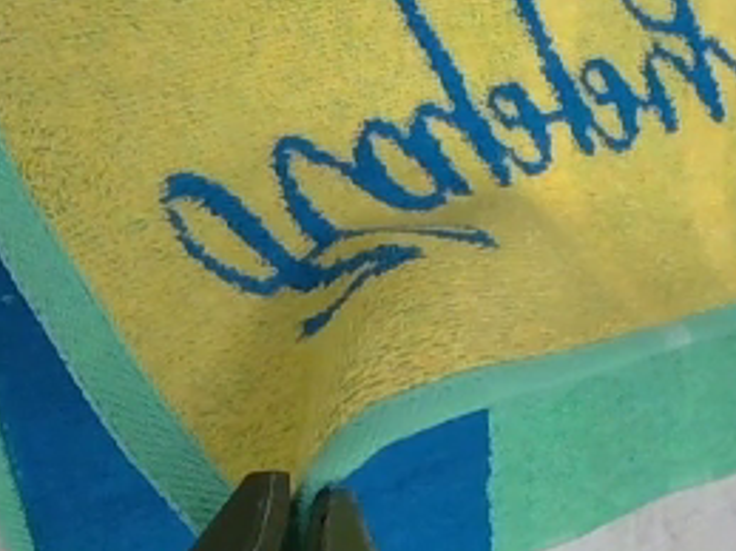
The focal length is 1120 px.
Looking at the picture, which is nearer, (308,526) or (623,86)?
(308,526)

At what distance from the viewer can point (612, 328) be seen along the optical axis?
284 millimetres

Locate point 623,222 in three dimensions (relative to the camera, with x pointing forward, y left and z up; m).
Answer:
(0.282, -0.063, 0.013)

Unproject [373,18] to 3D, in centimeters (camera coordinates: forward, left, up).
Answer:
(23.0, -0.1, 5.1)

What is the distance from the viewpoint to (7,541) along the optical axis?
0.755 ft

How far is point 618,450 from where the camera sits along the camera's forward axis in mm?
317

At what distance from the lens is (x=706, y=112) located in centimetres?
28.7

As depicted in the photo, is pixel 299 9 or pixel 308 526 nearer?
pixel 308 526

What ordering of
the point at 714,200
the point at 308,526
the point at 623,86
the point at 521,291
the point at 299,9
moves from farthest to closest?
the point at 714,200, the point at 623,86, the point at 521,291, the point at 299,9, the point at 308,526

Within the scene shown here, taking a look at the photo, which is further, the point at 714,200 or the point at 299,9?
the point at 714,200

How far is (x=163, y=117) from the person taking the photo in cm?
21.2

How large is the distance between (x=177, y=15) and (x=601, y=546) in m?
0.20

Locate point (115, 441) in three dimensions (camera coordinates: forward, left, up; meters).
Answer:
(0.236, 0.054, -0.036)

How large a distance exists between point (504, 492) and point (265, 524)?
7.37 inches

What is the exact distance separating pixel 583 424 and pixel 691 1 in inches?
4.39

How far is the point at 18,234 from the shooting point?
0.673 feet

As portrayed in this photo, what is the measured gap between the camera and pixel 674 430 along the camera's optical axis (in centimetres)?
32.7

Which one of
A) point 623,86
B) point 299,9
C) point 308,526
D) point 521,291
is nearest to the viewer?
point 308,526

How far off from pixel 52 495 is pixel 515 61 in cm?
13.7

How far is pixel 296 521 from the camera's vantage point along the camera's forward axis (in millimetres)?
127

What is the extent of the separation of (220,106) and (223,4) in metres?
0.02

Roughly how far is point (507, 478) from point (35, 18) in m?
0.17

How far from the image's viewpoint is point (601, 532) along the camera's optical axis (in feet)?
1.07
